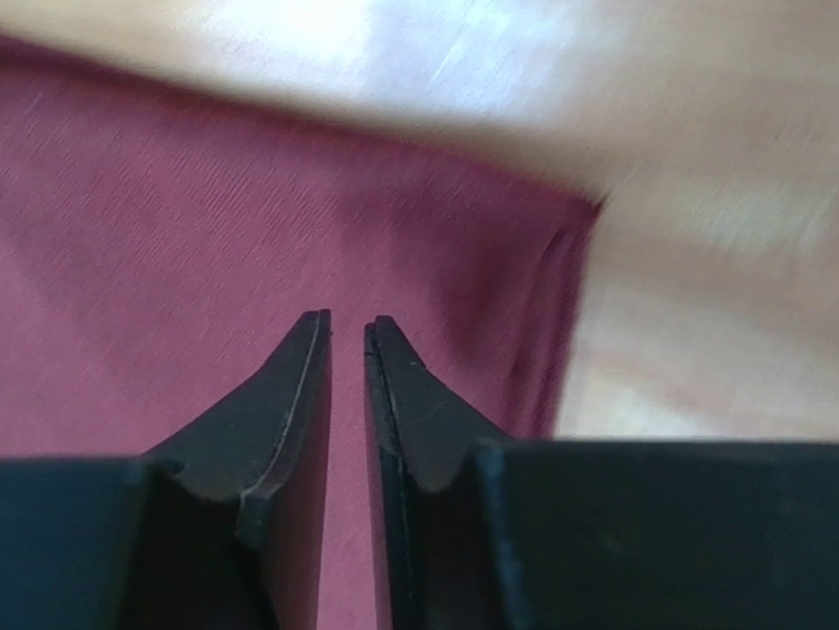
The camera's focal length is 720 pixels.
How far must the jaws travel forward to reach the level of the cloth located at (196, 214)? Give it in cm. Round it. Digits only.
5
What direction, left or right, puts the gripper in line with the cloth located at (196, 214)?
left
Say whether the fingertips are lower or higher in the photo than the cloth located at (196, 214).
lower
